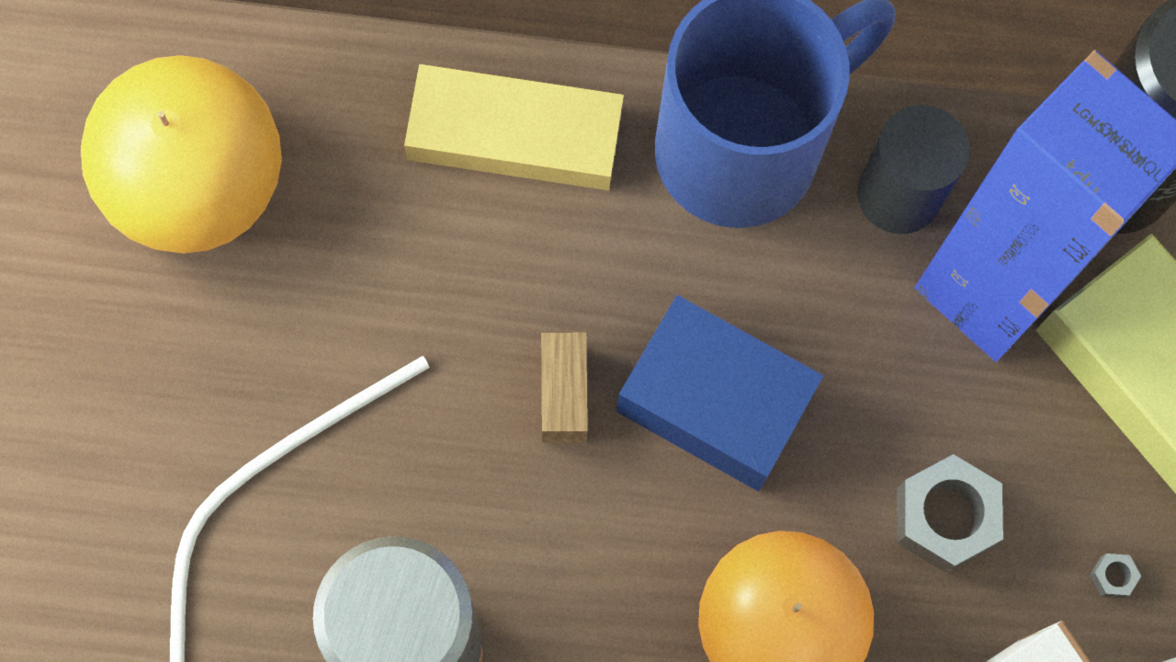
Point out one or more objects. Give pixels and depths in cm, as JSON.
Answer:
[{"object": "nut", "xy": [974, 492], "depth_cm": 80.9}, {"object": "mug", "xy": [756, 101], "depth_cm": 86.1}]

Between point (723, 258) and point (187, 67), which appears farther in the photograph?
point (723, 258)

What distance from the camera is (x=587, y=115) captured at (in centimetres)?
84.3

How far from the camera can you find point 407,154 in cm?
84.9

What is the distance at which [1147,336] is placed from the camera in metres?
0.808

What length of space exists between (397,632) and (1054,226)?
261mm

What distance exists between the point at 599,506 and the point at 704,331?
0.273ft

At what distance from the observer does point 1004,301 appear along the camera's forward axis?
0.781 meters

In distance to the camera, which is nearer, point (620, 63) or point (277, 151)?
point (277, 151)

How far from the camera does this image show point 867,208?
845 millimetres

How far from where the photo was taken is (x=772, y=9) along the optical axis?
79.4 centimetres

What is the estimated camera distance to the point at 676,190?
2.763 ft

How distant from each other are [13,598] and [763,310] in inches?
12.73

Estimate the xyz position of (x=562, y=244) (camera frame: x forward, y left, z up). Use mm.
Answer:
(848, 11, 36)

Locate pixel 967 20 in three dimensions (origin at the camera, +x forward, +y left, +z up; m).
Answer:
(1.866, -0.348, 0.284)

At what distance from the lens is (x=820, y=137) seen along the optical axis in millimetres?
772

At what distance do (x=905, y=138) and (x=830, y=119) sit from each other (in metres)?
0.049
